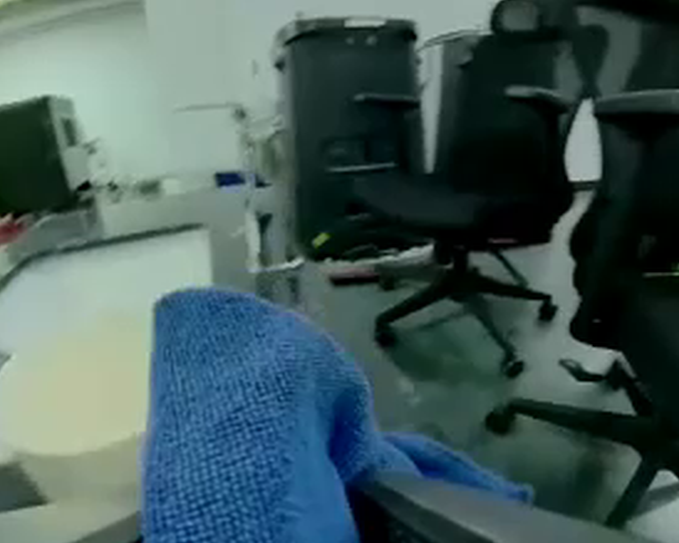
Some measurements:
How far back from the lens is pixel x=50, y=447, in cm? approximately 7.1 centimeters
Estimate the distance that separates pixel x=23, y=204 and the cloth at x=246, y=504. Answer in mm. approximately 1739 millimeters
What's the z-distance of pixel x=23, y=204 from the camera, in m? approximately 1.206 meters
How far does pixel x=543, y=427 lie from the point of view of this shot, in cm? approximately 83.8 centimeters
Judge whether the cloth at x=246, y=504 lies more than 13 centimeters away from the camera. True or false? false
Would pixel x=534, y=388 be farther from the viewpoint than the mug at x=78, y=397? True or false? true
